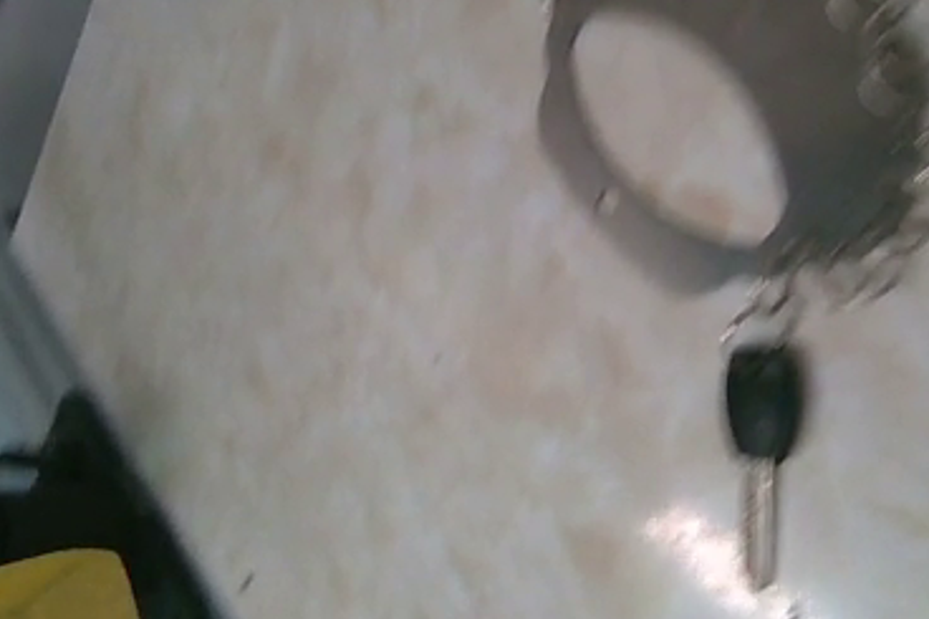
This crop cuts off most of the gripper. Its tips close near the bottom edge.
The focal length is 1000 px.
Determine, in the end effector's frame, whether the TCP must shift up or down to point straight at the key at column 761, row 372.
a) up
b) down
b
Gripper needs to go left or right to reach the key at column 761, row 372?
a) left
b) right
b
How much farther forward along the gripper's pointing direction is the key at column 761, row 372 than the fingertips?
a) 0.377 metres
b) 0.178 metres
b
